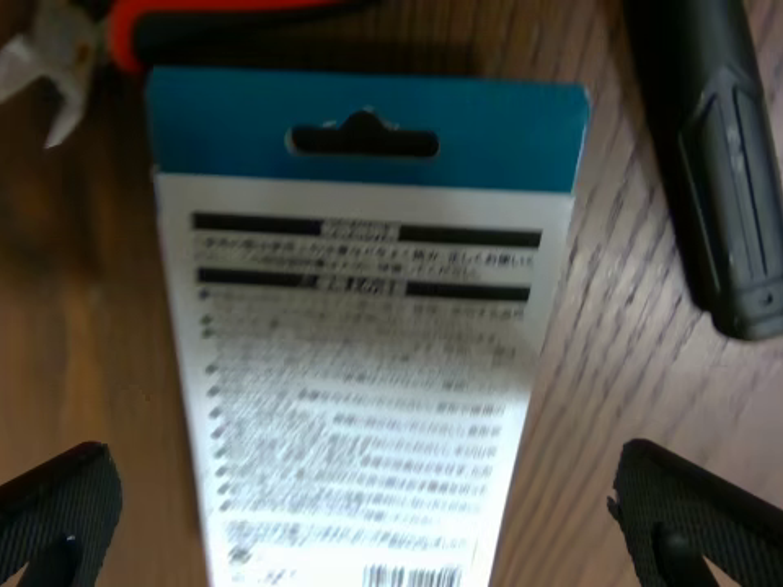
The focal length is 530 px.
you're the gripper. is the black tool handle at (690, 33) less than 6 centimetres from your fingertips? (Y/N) N.
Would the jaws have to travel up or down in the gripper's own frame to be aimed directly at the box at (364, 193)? Up.
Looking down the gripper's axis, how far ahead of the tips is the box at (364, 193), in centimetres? 2.1 centimetres.
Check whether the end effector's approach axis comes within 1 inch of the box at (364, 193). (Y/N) N.
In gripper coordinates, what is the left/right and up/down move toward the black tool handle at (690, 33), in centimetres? Right: 5.8 centimetres, up: 7.4 centimetres.
